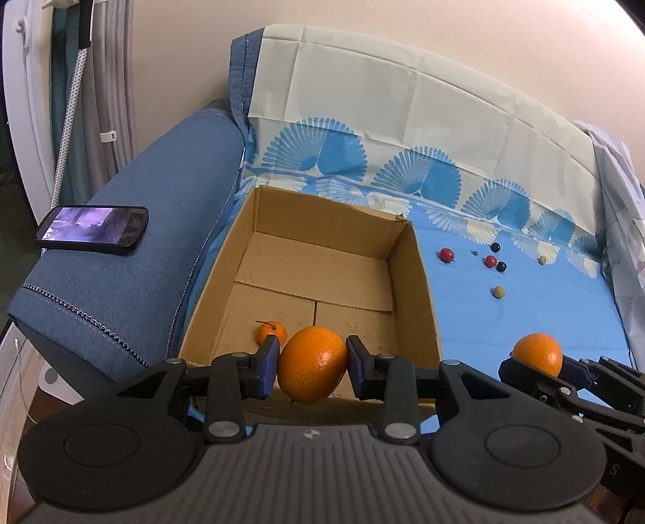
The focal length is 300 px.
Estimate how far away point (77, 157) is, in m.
0.597
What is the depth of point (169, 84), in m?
0.770
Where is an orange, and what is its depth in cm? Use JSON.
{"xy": [312, 364], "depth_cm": 12.7}
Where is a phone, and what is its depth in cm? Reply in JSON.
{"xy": [81, 228], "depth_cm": 28.2}
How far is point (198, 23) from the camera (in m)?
0.634
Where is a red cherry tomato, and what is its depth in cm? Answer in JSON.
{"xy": [446, 255], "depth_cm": 64.0}
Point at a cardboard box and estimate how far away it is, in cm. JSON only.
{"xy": [301, 260], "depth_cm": 52.8}
